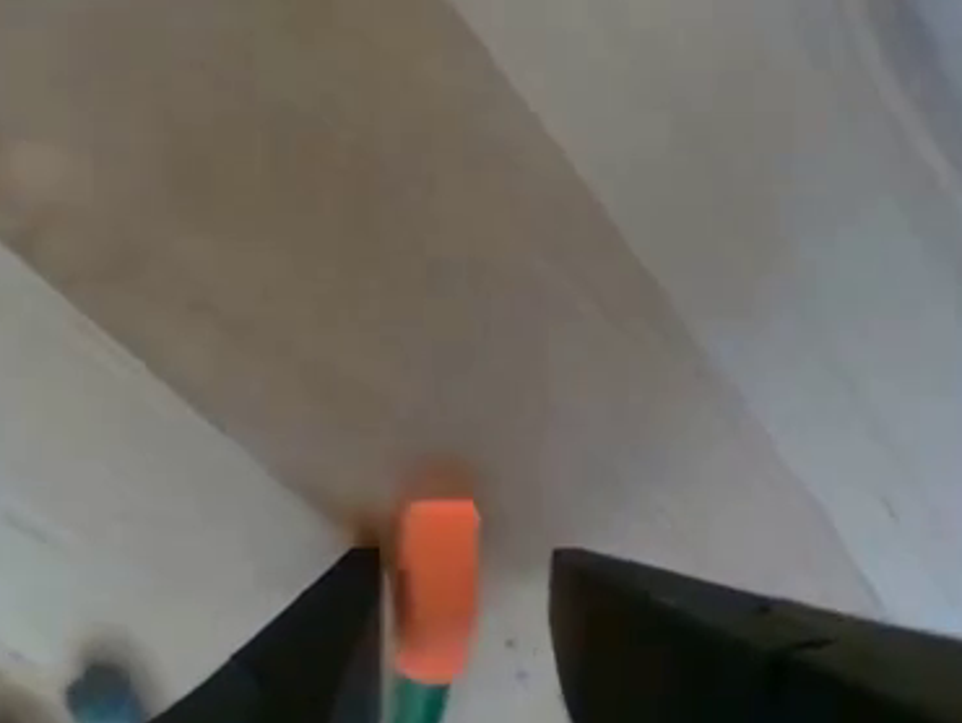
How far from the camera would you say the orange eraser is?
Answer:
Approximately 10.7 centimeters.
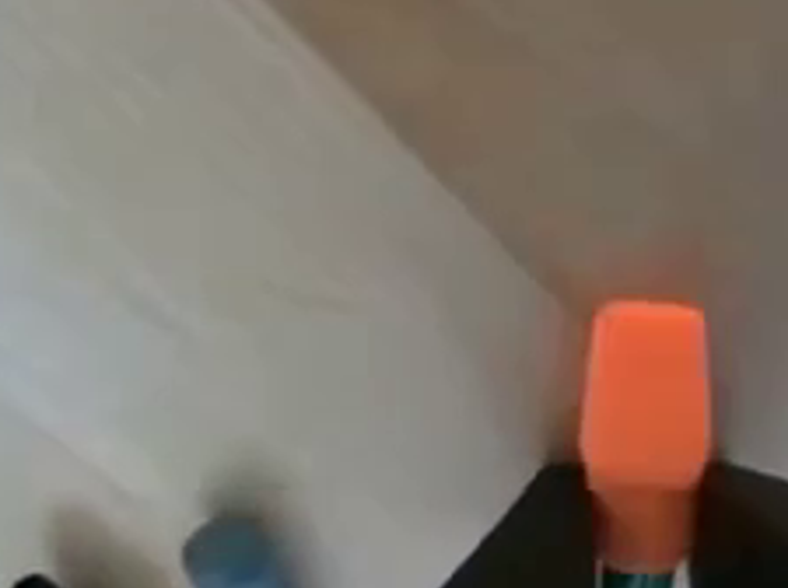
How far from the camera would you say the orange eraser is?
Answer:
Approximately 9.6 centimeters.
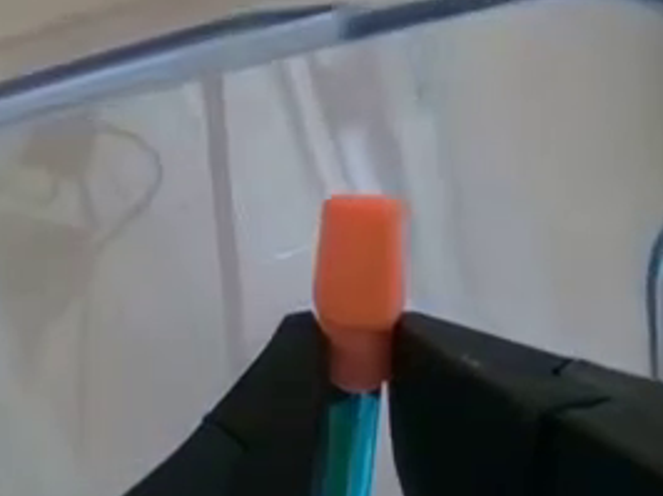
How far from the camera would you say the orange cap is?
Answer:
Approximately 9.5 centimeters.
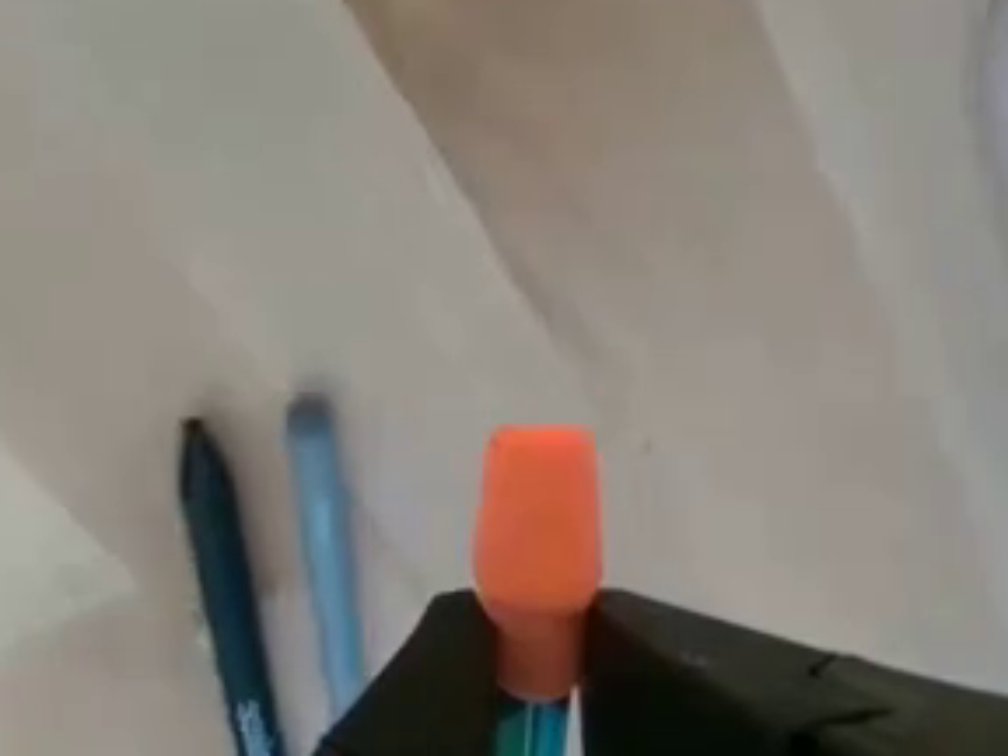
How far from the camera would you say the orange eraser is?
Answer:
Approximately 9.5 centimeters.
